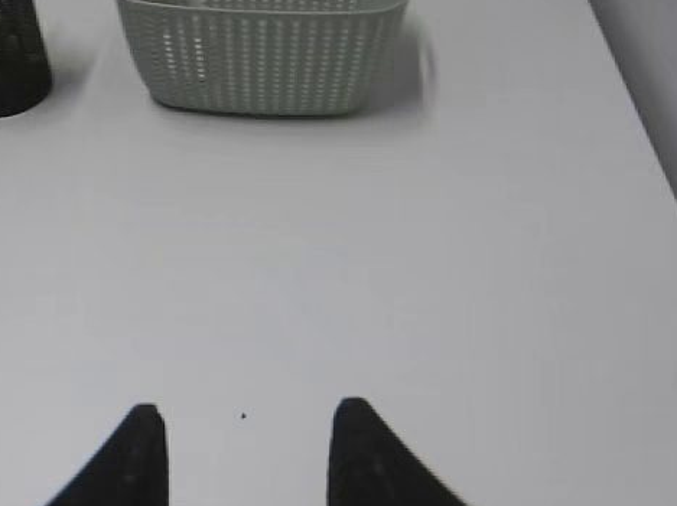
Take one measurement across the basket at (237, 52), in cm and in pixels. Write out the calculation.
Real size ≈ 17.3 cm
Edges: (132, 53), (386, 53)
Apparent size = 386 − 132 = 254 px
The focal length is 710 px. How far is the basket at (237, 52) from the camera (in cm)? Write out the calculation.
Depth = focal length × real size / apparent size = 710 × 17.3 / 254 = 48.4 cm
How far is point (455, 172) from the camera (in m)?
0.474
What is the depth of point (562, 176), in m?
0.467
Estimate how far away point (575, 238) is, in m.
0.433
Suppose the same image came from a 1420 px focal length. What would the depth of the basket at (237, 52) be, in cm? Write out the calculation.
Depth = focal length × real size / apparent size = 1420 × 17.3 / 254 = 96.7 cm
